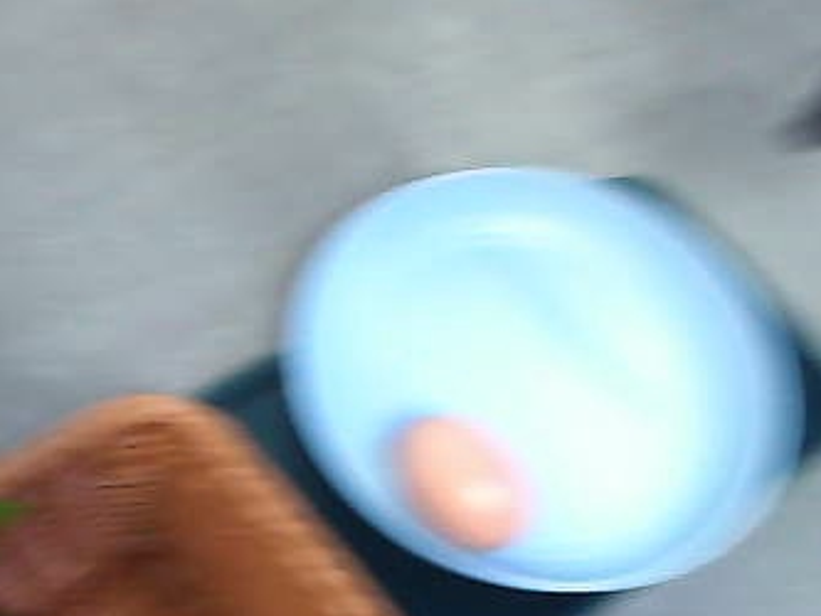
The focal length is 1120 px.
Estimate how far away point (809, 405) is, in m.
0.513
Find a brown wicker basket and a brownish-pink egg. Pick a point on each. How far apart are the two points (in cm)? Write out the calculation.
Brown wicker basket: pixel (161, 553), depth ~ 43.9 cm
Brownish-pink egg: pixel (469, 491), depth ~ 44.0 cm
Gap across the image ~ 12.3 cm
Depth gap = 44.0 - 43.9 = 0.1 cm
Total distance = sqrt(gap across the image**2 + depth gap**2) = sqrt(12.3**2 + 0.1**2) = 12.3 cm
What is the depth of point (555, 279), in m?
0.530
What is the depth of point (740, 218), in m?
0.567
